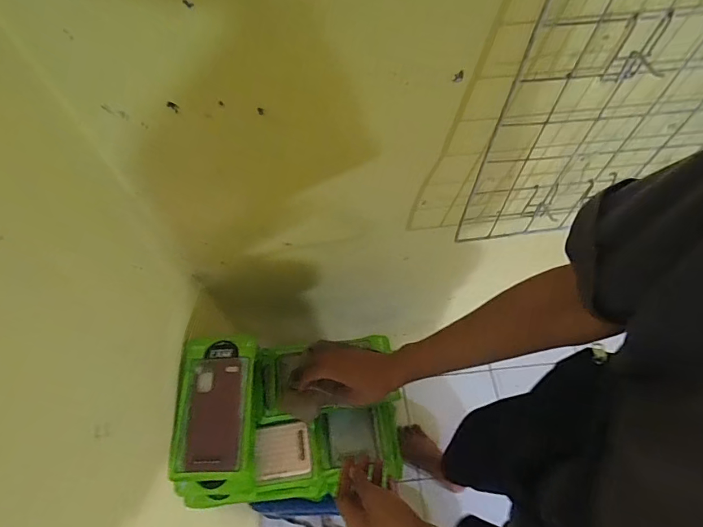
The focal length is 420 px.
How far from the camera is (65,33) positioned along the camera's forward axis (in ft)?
1.142

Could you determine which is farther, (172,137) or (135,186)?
(135,186)

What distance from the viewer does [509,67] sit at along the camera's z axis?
44.5cm

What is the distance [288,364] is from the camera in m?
0.699

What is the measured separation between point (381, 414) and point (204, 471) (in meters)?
0.312

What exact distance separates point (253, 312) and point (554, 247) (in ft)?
2.152

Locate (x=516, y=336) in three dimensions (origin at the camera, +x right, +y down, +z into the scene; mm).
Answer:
(185, 82, 483)

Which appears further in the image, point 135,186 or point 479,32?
point 135,186

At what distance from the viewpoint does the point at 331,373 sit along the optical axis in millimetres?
594

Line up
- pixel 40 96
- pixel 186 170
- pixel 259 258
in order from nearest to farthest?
pixel 40 96, pixel 186 170, pixel 259 258

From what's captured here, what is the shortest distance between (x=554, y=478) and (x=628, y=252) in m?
0.248

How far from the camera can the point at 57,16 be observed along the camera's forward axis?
1.102ft

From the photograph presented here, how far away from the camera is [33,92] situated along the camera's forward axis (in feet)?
1.264

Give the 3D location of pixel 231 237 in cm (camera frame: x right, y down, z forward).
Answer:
(-20.1, -4.3, 67.9)

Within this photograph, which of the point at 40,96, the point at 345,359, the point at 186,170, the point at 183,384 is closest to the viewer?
the point at 40,96

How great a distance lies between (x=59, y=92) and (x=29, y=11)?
79 mm

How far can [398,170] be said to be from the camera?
584 millimetres

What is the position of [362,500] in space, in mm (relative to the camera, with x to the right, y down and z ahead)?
(11, 261, 461)

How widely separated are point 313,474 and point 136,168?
0.516 meters

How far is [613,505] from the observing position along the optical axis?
354mm

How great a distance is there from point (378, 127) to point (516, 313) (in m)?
0.268

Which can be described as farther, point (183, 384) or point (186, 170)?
point (183, 384)

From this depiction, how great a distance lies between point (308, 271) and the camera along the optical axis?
0.835m
